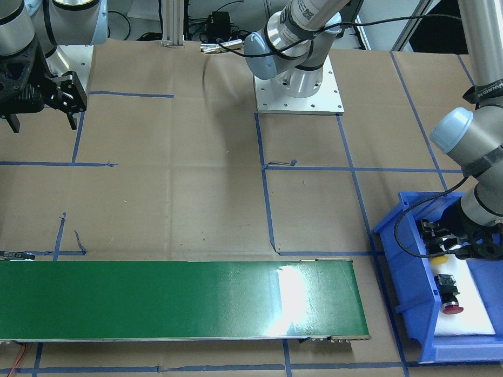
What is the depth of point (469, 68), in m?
1.22
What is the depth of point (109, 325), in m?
0.70
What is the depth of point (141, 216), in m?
0.90
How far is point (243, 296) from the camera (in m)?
0.74
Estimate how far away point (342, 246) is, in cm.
88.7
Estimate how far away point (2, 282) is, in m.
0.74
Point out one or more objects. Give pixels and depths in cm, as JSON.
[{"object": "aluminium frame post", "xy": [173, 11], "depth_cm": 109.0}, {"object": "red black conveyor wire", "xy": [24, 346], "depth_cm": 73.3}]
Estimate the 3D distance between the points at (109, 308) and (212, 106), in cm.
63.3
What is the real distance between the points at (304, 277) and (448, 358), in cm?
30.4
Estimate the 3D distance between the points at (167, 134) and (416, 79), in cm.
80.7
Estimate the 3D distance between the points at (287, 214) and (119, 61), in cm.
69.3
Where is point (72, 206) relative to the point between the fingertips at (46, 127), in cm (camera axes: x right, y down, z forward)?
-5.3, 13.7, 28.2
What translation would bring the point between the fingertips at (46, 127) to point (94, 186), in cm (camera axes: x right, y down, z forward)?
-0.6, 8.9, 31.0
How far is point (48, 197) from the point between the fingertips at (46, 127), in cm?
32.9
